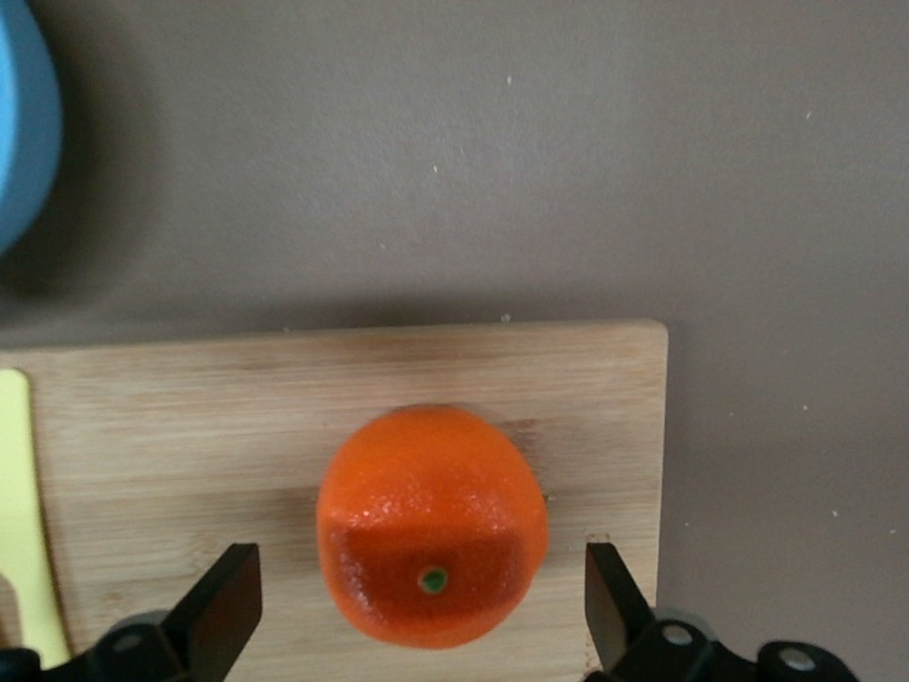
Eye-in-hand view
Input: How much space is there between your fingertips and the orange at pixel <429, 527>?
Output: 0.017 meters
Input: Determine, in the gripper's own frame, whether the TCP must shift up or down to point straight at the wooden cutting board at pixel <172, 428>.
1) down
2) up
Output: 2)
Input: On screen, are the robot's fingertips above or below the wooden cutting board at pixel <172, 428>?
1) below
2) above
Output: 1)
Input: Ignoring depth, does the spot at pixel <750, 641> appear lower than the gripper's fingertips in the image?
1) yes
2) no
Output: 1)
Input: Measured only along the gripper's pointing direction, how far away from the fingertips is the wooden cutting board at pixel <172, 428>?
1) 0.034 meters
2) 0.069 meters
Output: 1)
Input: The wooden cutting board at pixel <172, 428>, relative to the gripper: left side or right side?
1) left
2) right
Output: 1)
